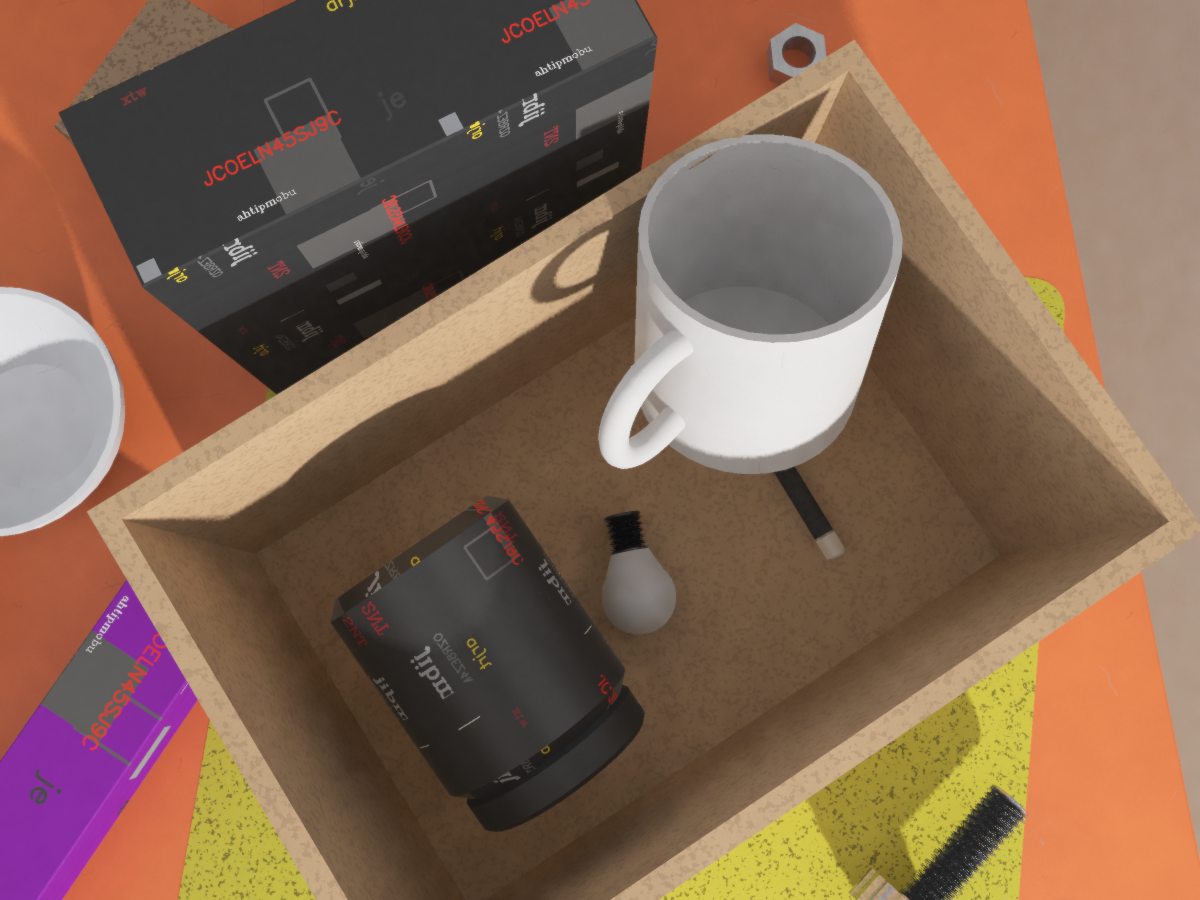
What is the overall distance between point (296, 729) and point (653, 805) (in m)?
0.149

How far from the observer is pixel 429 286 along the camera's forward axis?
50.3cm

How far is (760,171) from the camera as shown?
1.435 ft

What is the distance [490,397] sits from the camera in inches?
22.12

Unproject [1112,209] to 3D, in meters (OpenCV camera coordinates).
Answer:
(0.482, -0.226, 1.182)

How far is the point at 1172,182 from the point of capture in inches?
41.98

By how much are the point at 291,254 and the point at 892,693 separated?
24.5 centimetres

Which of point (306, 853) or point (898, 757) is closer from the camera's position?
point (306, 853)

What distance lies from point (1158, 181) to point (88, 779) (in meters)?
0.972

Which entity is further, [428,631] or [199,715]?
[199,715]

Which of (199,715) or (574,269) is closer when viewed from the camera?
(574,269)

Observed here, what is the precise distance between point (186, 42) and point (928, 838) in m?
0.486

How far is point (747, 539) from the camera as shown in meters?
0.572

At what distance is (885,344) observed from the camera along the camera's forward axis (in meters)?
0.549

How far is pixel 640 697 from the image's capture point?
22.08 inches

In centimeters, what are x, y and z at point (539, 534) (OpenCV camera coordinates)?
(-2.7, 3.8, 57.1)

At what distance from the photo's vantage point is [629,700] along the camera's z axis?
1.541ft
